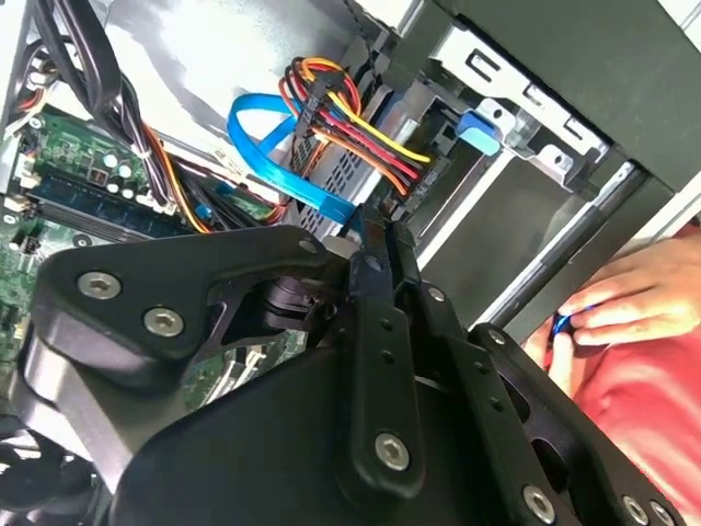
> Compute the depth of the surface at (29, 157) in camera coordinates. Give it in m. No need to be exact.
About 0.26 m.
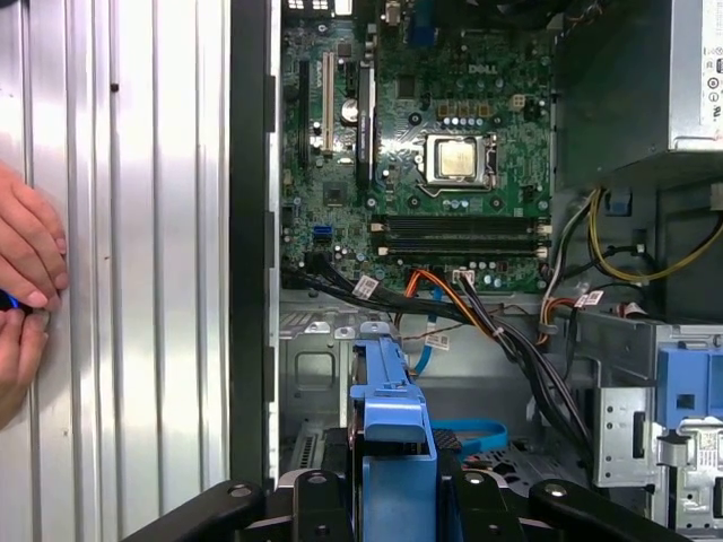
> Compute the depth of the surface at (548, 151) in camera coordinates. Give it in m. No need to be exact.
About 0.41 m.
